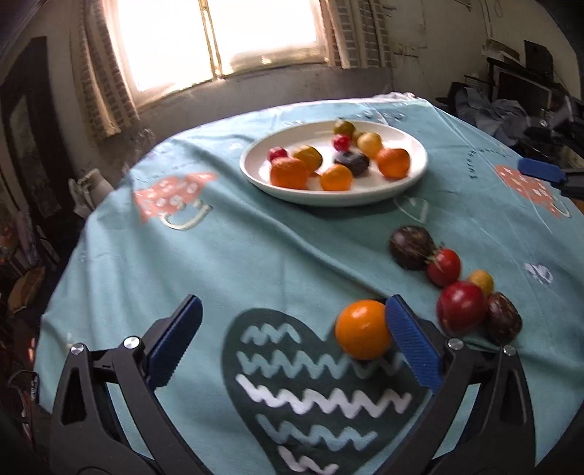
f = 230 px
Question: The surface at <189, 331> and the surface at <416, 91>: how much farther off is the second one? No need to be exact.
Answer: Approximately 88cm

Question: Which of the two, the surface at <153, 379> or the surface at <174, 109>, is further from the camera?
Answer: The surface at <174, 109>

Question: The surface at <156, 225> — depth? No need to be exact.
Answer: Approximately 25cm

Question: depth from camera for the surface at <385, 159>
No need to be exact.
Answer: Approximately 24cm

